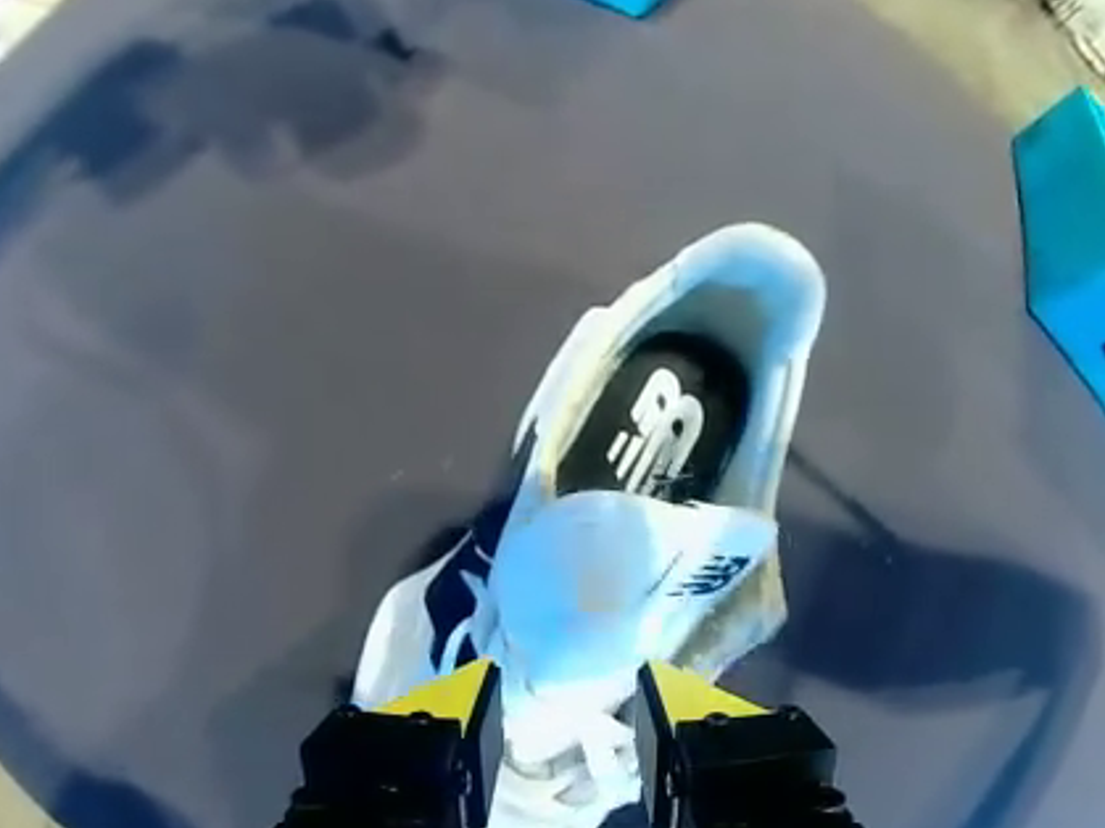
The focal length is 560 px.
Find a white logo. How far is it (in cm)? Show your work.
Pixel: (668, 417)
Edge pixels: (634, 423), (689, 455)
Size in the image = √((689 - 634)² + (455 - 423)²) = 64 px
Physical size ≈ 2.5 cm
Depth = focal length · physical size / size in the image = 560 · 2.5 / 64 = 21.9 cm
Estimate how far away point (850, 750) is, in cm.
25.4
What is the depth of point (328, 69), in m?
0.260
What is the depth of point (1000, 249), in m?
0.365
